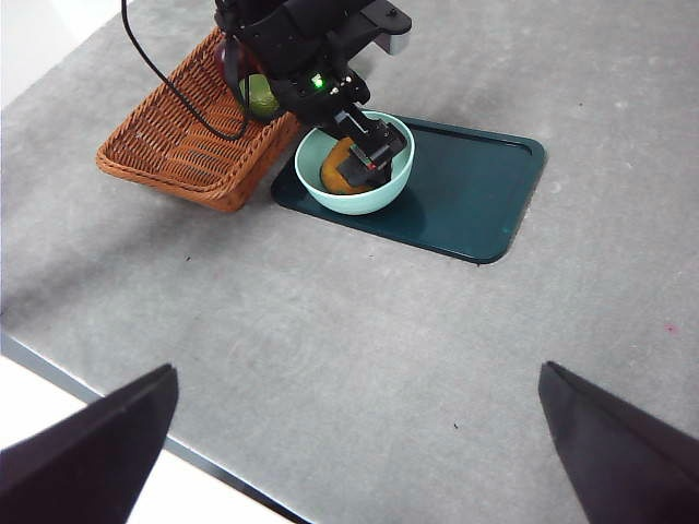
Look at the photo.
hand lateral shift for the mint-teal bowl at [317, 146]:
left by 0.042 metres
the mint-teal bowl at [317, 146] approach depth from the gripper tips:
0.410 metres
